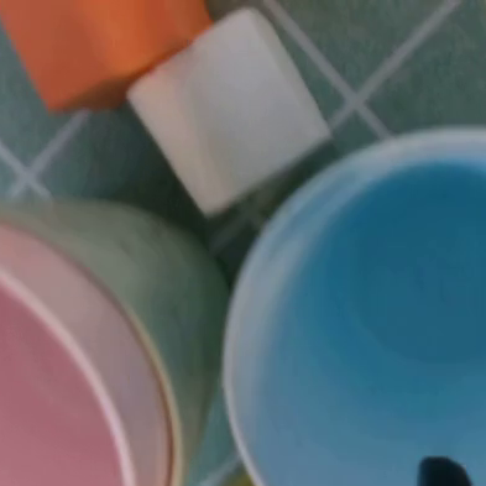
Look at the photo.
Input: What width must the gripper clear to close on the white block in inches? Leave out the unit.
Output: 1.4
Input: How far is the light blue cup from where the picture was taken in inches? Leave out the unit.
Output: 7.8
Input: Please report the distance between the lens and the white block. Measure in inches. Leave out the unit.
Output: 6.6
